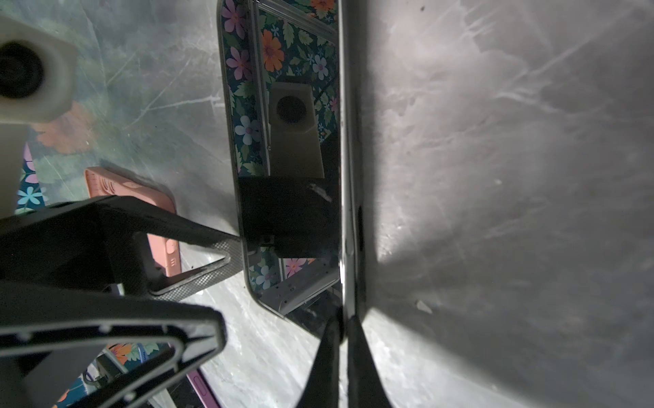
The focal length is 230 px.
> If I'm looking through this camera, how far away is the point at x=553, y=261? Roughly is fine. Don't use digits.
Seven centimetres.
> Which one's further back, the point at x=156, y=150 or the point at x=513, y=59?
The point at x=156, y=150.
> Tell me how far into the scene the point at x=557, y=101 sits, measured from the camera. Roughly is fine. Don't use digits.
Six centimetres.
